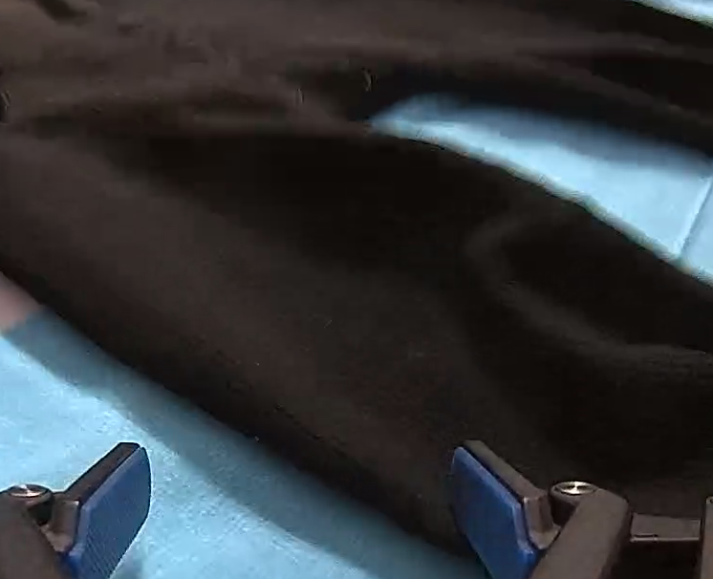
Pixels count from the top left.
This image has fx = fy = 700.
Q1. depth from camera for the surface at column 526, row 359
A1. 191 mm, roughly.

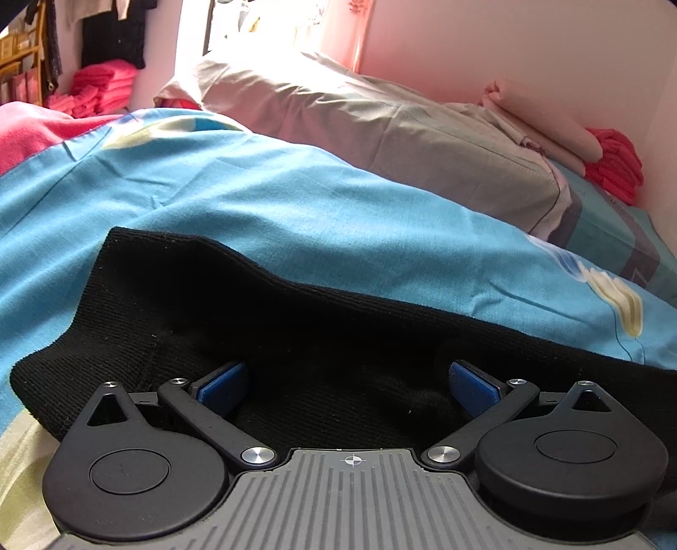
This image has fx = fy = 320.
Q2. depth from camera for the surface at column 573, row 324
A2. 222 mm, roughly.

